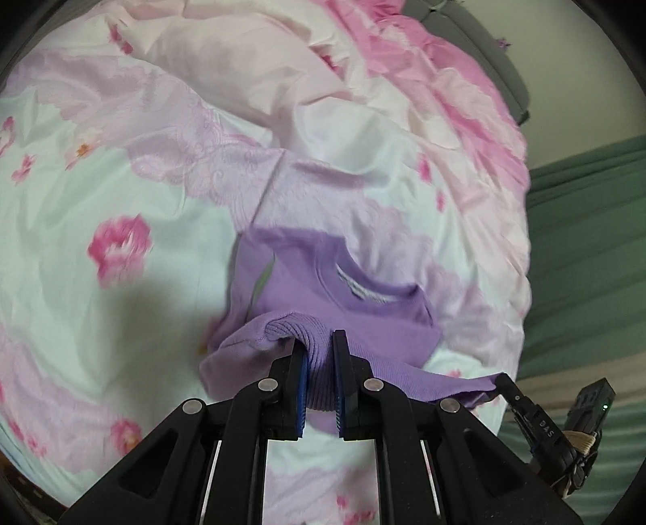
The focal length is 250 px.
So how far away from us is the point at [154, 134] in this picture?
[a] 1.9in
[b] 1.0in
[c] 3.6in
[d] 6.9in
[d]

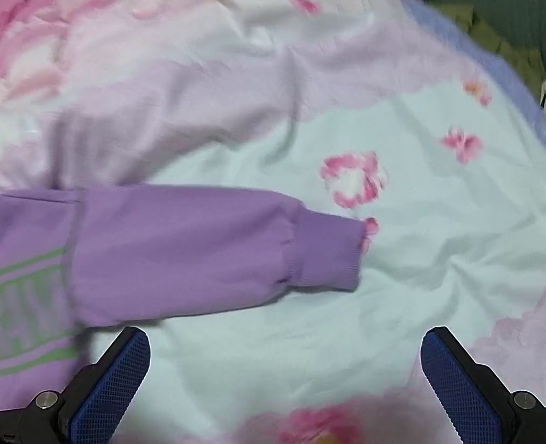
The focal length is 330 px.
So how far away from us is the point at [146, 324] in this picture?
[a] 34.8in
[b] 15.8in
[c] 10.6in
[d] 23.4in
[c]

